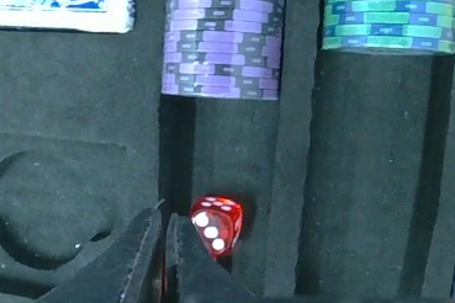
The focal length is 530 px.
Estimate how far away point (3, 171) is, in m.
0.231
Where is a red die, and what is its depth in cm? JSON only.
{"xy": [217, 213], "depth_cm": 19.4}
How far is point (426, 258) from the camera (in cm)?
17.3
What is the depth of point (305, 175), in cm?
17.7
